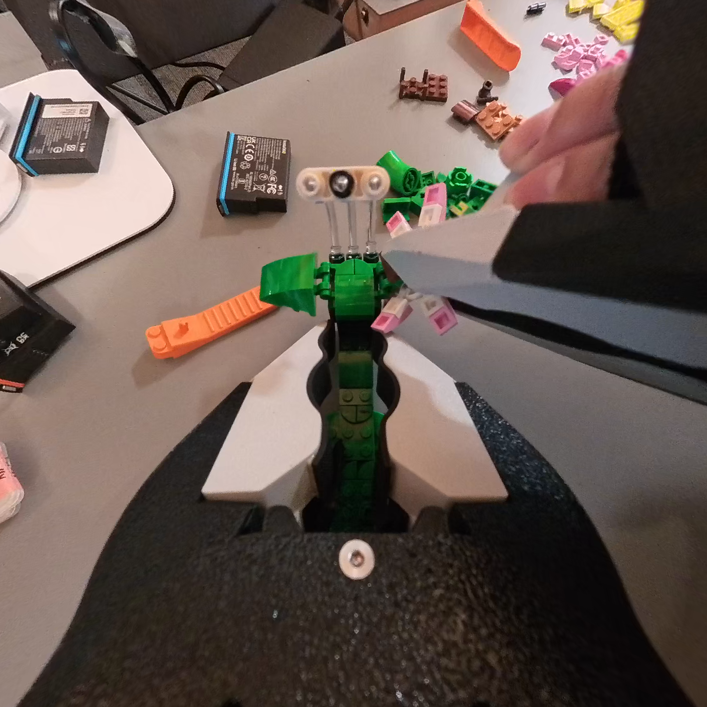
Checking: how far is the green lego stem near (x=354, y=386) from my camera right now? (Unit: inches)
5.1 inches.
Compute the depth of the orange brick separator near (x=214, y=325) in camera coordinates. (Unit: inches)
6.1 inches.
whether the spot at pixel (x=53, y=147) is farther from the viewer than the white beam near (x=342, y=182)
Yes.
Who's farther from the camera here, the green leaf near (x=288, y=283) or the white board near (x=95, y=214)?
The white board.
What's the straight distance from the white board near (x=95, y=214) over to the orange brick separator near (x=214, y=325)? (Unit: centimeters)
10.9 centimeters.
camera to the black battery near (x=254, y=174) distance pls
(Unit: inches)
7.1 inches.
